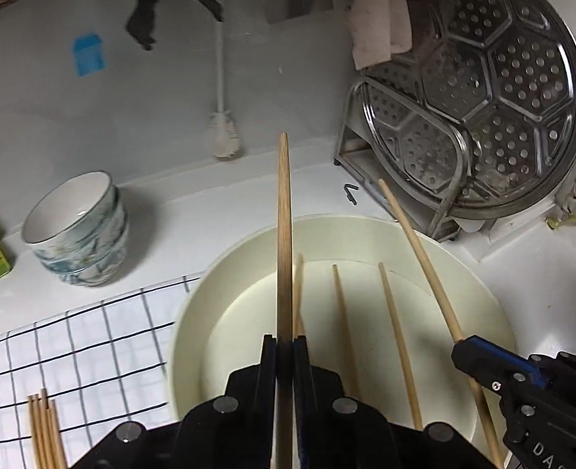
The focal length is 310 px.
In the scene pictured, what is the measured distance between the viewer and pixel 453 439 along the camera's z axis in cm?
5.7

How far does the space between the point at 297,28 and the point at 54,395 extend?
1.652 ft

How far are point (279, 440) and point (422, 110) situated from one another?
0.345 metres

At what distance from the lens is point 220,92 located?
13.80 inches

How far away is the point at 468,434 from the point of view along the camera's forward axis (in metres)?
0.203

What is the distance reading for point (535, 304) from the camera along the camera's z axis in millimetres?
342

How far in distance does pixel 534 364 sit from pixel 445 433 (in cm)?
11.6

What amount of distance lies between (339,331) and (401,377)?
2.88 inches

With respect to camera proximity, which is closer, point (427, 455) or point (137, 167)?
point (427, 455)

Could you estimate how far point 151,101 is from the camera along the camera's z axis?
12.82 inches

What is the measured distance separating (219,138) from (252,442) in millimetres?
377

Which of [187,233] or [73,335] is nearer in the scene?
[73,335]

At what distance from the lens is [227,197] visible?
43.5 cm

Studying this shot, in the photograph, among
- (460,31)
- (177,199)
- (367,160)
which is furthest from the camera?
(367,160)

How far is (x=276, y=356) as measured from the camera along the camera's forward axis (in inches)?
4.09

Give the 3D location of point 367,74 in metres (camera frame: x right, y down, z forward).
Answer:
(0.113, -0.231, 0.394)

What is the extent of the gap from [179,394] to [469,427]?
0.829 ft

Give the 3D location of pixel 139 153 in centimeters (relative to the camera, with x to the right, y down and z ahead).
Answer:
(-19.1, -10.9, 36.4)

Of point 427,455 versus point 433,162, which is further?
point 433,162

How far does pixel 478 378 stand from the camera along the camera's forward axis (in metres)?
0.136

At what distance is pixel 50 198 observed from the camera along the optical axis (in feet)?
0.938

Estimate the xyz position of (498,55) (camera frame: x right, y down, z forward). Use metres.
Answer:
(0.213, -0.190, 0.225)

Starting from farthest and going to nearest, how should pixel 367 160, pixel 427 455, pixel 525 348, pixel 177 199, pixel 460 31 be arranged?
pixel 367 160 > pixel 177 199 > pixel 525 348 > pixel 460 31 > pixel 427 455
